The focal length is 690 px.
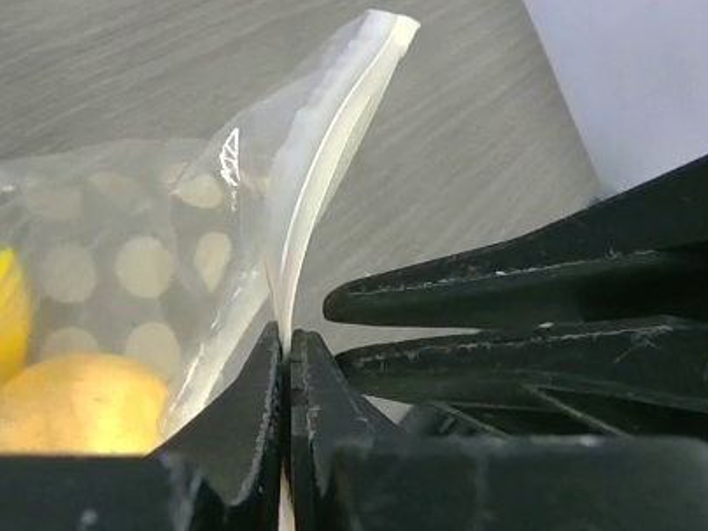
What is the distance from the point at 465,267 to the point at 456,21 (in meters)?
0.52

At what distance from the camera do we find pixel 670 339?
4.89 inches

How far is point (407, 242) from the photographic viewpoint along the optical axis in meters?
0.53

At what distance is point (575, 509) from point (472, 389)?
106mm

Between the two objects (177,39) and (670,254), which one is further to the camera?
(177,39)

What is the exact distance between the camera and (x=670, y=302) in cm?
14.8

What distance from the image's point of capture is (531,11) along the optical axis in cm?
71.7

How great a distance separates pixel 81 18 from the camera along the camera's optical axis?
1.221 feet

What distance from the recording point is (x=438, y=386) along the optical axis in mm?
136

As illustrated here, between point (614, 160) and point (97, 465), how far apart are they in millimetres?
789

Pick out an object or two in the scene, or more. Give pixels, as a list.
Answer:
- yellow-orange round fruit (81, 398)

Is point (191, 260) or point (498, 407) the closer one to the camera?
point (498, 407)

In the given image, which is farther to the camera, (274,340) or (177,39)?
(177,39)

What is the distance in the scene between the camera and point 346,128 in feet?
0.53

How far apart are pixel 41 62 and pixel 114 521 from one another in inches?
14.85

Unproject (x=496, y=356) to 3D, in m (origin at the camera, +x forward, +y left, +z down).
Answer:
(0.132, -0.027, 0.017)

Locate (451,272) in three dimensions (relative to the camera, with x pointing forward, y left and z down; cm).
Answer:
(14.4, -2.0, 0.1)

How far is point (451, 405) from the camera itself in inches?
5.94
